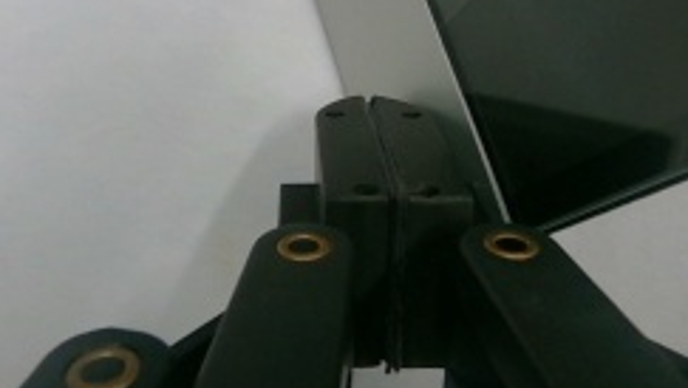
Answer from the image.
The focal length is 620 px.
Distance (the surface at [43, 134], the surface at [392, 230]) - 6 cm.
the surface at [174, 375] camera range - 6 cm.
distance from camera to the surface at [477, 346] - 7 cm.
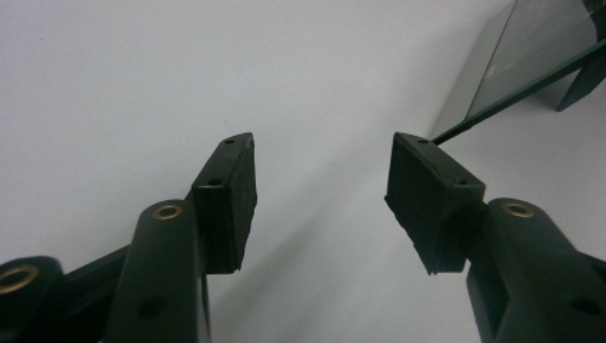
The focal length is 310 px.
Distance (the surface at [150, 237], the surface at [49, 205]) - 10 cm.
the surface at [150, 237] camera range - 7 cm.
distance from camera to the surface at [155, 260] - 6 cm.
